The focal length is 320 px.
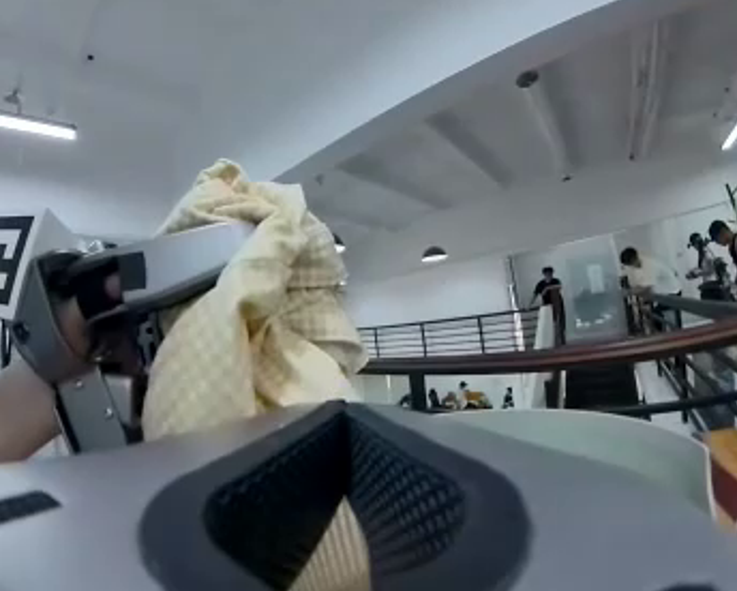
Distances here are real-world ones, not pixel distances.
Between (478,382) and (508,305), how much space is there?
1851 mm

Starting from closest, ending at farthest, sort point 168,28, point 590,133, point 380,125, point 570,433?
point 570,433, point 380,125, point 168,28, point 590,133

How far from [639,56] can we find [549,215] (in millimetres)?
3425

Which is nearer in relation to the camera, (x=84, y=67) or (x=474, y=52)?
(x=474, y=52)

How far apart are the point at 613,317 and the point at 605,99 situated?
390.5 centimetres

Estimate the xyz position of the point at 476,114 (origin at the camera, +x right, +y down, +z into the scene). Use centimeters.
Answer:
(142.9, -231.2, 368.1)

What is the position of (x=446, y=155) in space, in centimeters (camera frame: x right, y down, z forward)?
(116.5, -203.7, 439.5)

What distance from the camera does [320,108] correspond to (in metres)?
1.54

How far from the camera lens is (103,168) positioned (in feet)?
10.38

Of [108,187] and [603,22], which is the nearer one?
[603,22]

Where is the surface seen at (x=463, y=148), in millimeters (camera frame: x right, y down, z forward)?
(1438, -2151, 4395)

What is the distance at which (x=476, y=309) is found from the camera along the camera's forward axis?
622.7cm

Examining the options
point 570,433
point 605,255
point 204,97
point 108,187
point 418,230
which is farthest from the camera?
point 418,230

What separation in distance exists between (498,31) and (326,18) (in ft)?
4.01

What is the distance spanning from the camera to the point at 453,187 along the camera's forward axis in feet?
18.14

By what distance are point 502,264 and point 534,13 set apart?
5.49 m

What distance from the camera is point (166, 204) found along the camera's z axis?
3348 mm

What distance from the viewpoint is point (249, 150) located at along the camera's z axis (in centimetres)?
200.1

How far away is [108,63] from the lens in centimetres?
189.7

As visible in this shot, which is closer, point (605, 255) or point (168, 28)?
point (168, 28)

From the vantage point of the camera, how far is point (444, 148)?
421.8 centimetres

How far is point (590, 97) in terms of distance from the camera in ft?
10.15

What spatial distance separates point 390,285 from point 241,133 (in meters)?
5.33
